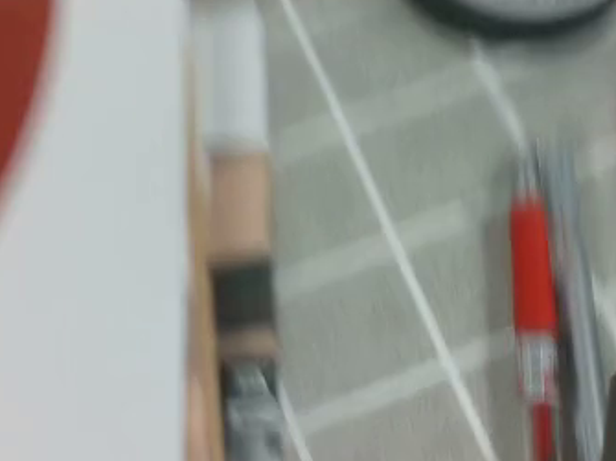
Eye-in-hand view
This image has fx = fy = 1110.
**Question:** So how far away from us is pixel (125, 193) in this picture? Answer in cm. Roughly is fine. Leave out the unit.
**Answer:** 32

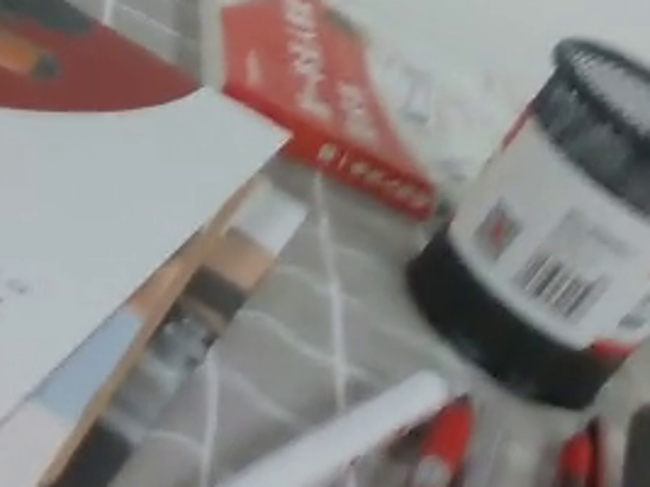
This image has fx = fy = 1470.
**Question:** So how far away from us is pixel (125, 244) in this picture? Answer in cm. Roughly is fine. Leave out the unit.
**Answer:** 42

